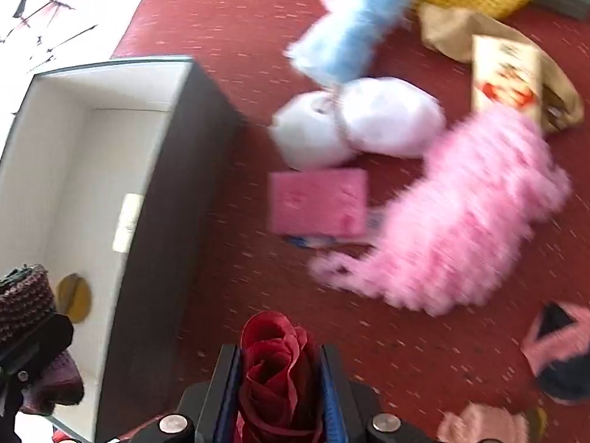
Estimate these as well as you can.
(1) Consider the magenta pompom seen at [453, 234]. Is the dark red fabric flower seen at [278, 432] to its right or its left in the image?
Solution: left
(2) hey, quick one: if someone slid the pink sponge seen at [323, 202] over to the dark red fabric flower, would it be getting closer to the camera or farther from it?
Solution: closer
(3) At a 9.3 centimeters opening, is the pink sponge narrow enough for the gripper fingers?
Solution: yes
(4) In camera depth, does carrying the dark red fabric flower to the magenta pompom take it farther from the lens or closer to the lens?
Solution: farther
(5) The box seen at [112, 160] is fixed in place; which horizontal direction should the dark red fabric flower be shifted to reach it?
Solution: left
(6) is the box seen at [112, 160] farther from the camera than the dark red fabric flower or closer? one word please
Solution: farther
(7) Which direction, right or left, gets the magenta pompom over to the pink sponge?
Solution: left
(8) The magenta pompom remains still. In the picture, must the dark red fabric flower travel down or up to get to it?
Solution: up
